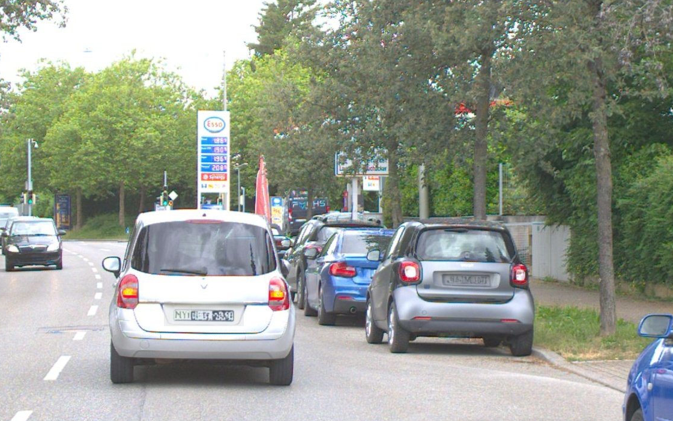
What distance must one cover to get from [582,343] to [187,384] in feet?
23.0

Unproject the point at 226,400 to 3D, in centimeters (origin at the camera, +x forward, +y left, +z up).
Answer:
(1656, 89, -152)

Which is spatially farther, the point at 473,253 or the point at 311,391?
the point at 473,253

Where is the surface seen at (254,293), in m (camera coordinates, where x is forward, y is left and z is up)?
(17.49, 0.70, -0.71)

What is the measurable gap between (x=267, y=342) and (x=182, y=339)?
720mm

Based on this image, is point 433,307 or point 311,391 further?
point 433,307

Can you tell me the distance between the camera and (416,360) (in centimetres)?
2215

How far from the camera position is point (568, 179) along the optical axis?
4158 centimetres

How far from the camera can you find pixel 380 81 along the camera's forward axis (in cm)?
4154

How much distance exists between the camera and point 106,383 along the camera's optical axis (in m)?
18.3

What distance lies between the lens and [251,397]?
17027 mm

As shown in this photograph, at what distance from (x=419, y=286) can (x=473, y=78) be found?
13.1m

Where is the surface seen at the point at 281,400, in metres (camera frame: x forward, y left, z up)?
(16.80, 0.45, -1.54)

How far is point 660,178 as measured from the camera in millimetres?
34899

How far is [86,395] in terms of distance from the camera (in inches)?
673

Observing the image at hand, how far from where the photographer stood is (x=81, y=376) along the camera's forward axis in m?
19.2

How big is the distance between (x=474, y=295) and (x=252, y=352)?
633cm

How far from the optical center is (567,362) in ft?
73.5

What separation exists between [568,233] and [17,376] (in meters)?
26.2

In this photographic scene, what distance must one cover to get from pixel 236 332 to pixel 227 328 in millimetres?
87
